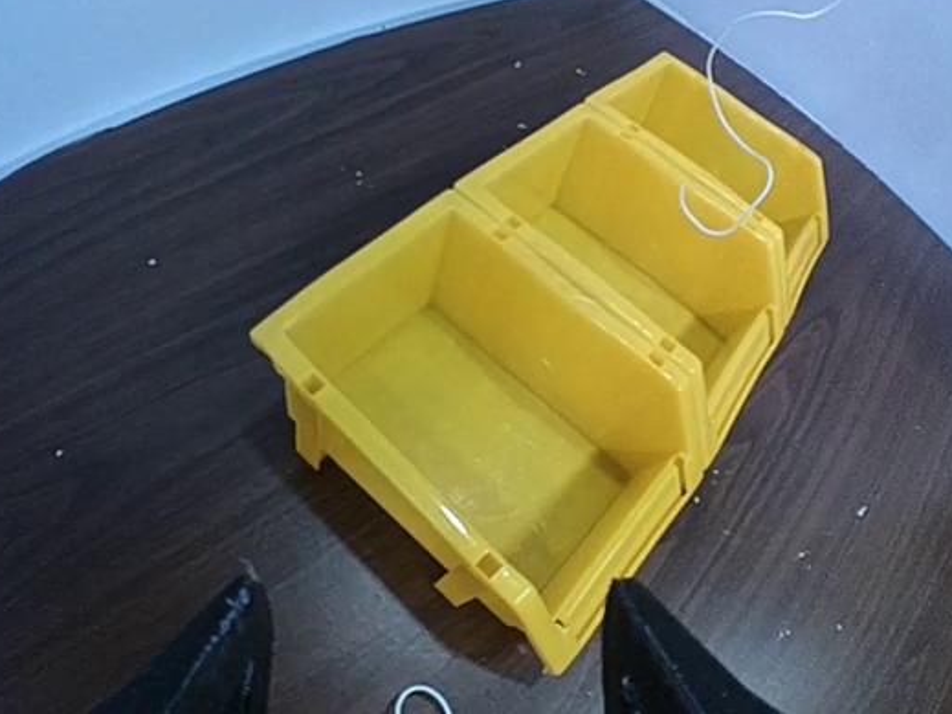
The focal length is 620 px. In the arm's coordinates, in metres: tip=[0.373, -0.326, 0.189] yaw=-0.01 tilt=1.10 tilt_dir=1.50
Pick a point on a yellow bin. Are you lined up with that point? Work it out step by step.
Yellow bin: at (521, 424)
Where the gripper would land if lowered vertically: (386, 670)
Error right in the image ≈ 0.064 m
Error up in the image ≈ 0.122 m
Image right, in the arm's axes = (cos(yaw), sin(yaw)) = (cos(-0.01), sin(-0.01)) = (1.000, -0.010)
Image up, in the arm's axes = (-sin(yaw), cos(yaw)) = (0.010, 1.000)
Move = error right × image right + error up × image up = 0.064 × (1.000, -0.010) + 0.122 × (0.010, 1.000) = (0.065, 0.121) m
Target = tip + move = (0.373, -0.326) + (0.065, 0.121) = (0.438, -0.205) m
Length of the move = √(0.065² + 0.121²) = 0.137 m
Lined up (within 0.02 m)? 0.137 ≥ 0.02, so no
